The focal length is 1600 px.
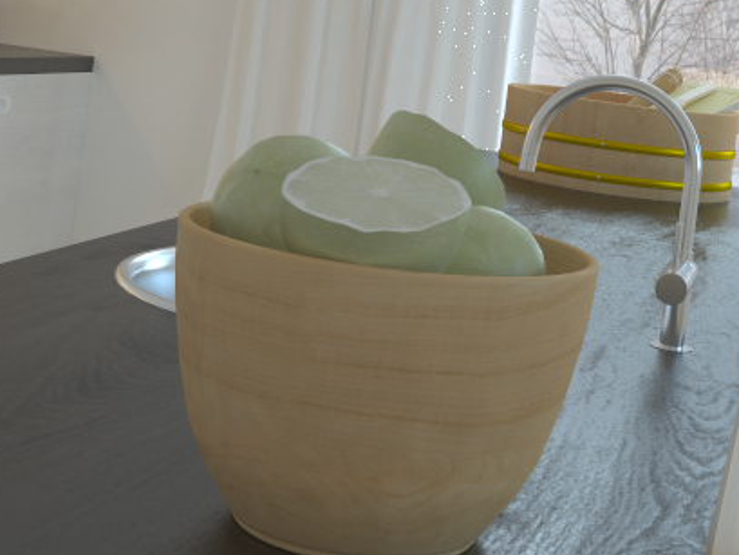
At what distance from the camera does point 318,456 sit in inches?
28.3

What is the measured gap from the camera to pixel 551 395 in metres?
0.75

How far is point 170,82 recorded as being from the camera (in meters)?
4.13

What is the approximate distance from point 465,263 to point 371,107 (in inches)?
124

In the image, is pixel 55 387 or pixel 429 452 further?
pixel 55 387

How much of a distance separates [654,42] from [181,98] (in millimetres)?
1216

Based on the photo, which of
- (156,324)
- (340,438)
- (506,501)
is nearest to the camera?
(340,438)

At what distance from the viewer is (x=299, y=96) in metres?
3.91

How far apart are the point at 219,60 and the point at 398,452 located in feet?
11.3

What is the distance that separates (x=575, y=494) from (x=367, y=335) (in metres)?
0.25

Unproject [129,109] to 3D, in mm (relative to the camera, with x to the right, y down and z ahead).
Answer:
(-622, -434, 4166)

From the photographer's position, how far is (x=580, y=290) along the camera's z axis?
74cm

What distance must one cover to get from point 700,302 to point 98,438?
80 cm

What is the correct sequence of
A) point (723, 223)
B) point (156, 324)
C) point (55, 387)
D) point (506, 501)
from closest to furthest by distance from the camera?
point (506, 501)
point (55, 387)
point (156, 324)
point (723, 223)

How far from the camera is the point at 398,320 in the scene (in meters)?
0.69

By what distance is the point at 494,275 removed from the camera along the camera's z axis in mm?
748

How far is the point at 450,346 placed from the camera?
0.70 m

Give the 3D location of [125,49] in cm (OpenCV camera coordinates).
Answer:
(-63, -59, 415)

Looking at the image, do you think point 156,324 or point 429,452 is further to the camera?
point 156,324

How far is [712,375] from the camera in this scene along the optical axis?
1235 millimetres

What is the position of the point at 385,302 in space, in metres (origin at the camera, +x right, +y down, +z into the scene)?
(0.01, 0.01, 0.69)

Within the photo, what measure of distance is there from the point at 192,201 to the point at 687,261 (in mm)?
2943
